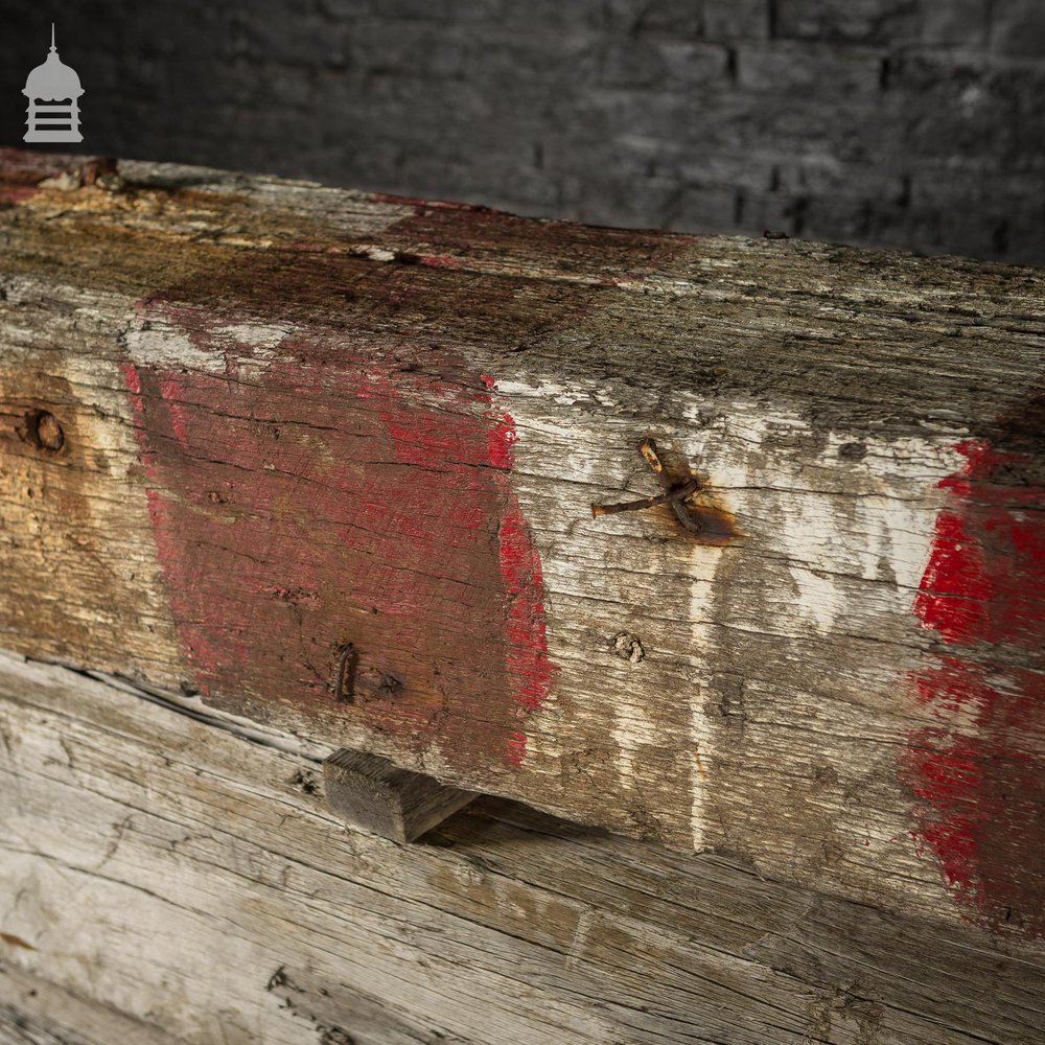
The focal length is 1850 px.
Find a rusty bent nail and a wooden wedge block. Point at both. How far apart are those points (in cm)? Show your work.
Rusty bent nail: at (659, 498), depth: about 98.4 cm
Wooden wedge block: at (388, 795), depth: about 117.9 cm
Difference across the image: about 24.5 cm
Depth difference = 117.9 - 98.4 = 19.5 cm
Total distance = sqrt(difference across the image^2 + depth difference^2) = sqrt(24.5^2 + 19.5^2) = 31.3 cm
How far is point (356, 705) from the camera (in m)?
1.155
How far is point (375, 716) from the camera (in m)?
1.151
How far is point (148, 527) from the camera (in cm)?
118.3
